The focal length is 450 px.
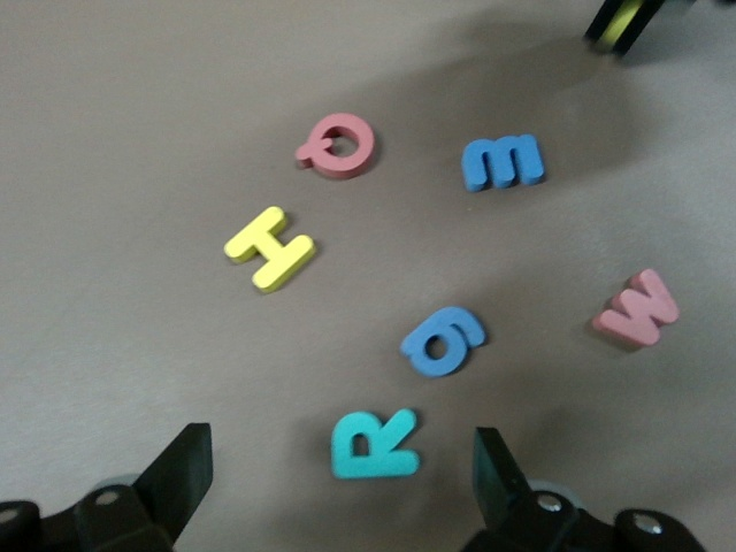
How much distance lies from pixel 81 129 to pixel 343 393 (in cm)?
19.4

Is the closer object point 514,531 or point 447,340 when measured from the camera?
point 514,531

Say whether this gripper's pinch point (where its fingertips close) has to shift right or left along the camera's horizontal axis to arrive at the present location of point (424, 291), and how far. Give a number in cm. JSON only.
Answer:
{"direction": "right", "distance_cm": 3.5}

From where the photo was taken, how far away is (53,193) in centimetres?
22.1

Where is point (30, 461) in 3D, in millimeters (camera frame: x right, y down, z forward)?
(-143, 76, 185)

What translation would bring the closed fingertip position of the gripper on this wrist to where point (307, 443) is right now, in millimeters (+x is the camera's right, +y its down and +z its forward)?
(-16, 6, 21)

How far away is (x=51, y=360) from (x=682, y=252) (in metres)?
0.292

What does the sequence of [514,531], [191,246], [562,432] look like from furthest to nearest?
1. [191,246]
2. [562,432]
3. [514,531]

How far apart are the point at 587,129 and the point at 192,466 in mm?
231

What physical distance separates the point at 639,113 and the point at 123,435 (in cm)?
29.0

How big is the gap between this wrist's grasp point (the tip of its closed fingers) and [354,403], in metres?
0.028

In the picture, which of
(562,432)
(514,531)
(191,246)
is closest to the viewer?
(514,531)

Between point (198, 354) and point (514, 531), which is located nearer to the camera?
point (514, 531)

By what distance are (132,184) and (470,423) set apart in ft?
0.647

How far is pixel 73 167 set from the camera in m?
0.225

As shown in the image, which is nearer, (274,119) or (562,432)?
(562,432)

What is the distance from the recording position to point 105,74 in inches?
9.48

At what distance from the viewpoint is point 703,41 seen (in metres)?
0.240

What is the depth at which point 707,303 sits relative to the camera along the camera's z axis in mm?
199

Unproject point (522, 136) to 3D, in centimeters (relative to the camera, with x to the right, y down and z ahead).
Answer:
(7.4, -7.0, 21.6)

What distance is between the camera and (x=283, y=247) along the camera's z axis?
7.98 inches

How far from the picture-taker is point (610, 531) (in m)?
0.101

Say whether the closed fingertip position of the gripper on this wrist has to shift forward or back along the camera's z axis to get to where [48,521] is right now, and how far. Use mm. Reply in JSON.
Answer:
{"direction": "back", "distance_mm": 62}

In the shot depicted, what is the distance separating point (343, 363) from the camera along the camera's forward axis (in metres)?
0.195

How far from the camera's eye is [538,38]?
0.242 m

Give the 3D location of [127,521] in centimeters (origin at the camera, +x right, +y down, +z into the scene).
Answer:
(-5.3, 5.2, 9.5)

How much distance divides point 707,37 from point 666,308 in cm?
16.2
